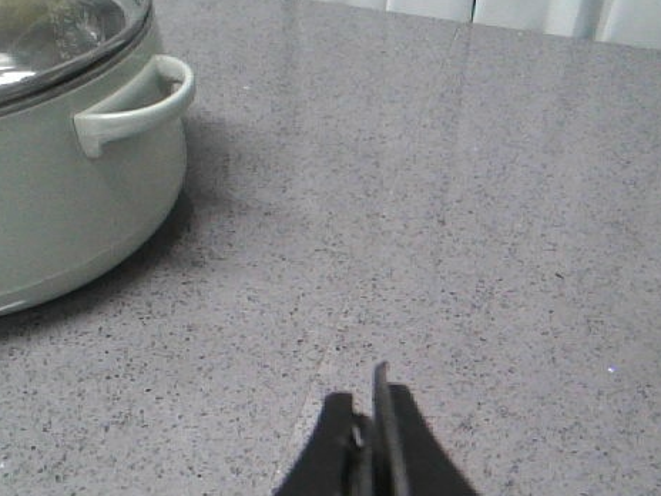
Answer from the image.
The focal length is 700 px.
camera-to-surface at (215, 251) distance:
0.455 metres
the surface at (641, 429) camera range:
0.357 metres
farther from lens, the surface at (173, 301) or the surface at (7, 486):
the surface at (173, 301)
